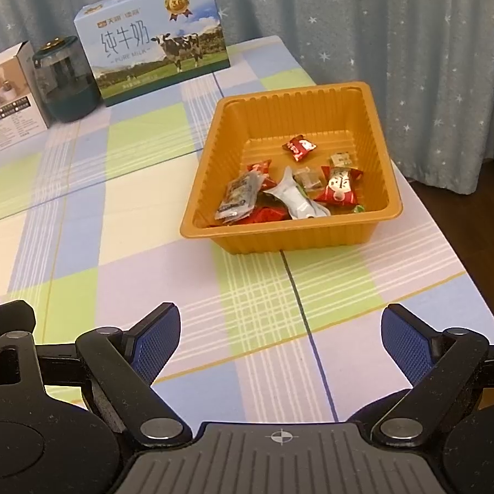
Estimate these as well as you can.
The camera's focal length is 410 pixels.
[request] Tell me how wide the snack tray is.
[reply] 215 mm
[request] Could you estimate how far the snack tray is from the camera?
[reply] 483 mm
